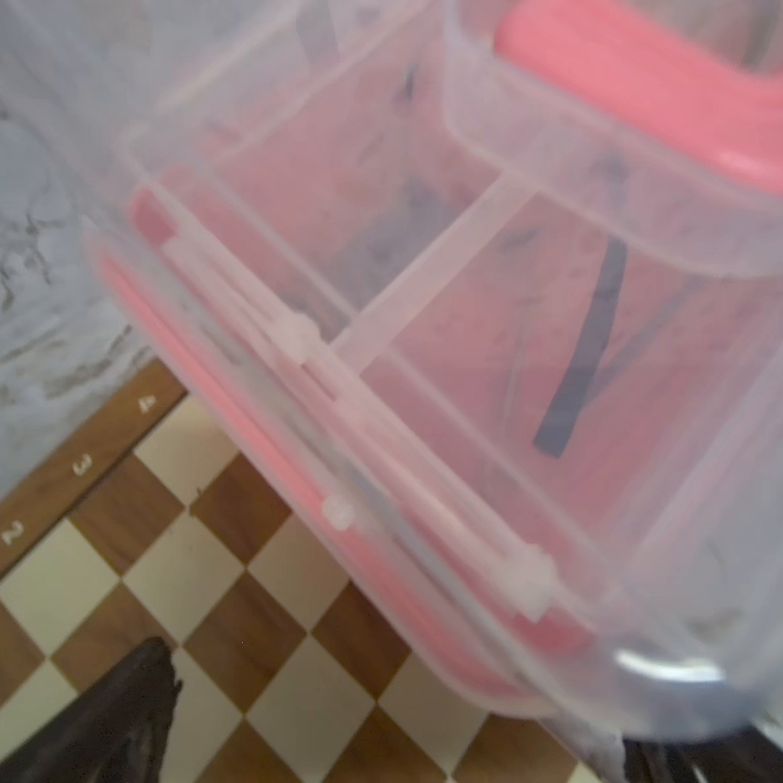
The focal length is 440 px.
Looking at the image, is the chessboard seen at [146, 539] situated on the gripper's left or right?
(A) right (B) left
B
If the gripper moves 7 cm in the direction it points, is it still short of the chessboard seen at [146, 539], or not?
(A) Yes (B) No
B
